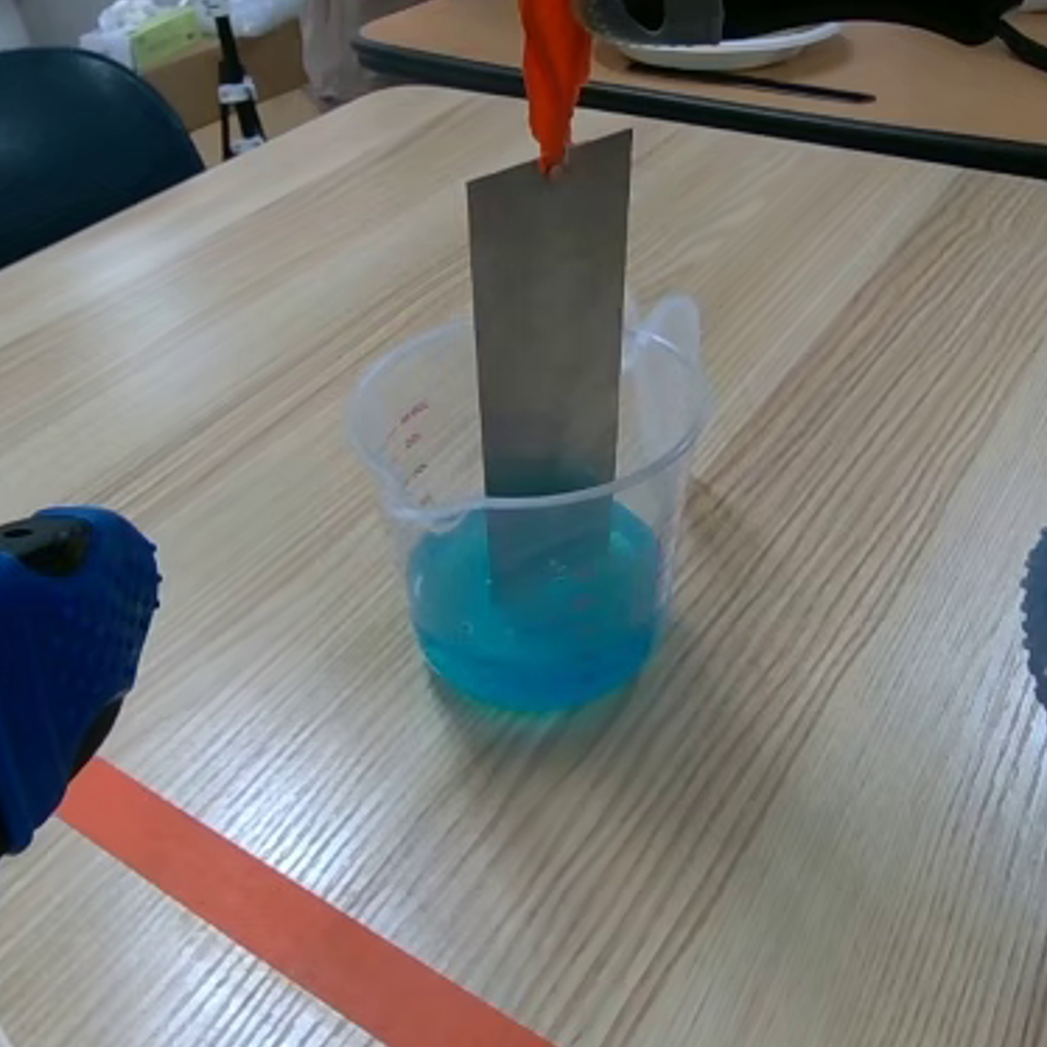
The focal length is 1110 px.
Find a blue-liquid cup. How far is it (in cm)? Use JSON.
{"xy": [547, 634], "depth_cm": 29.0}
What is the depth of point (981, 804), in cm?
27.9
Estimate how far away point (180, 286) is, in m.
0.547
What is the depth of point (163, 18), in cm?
203.4
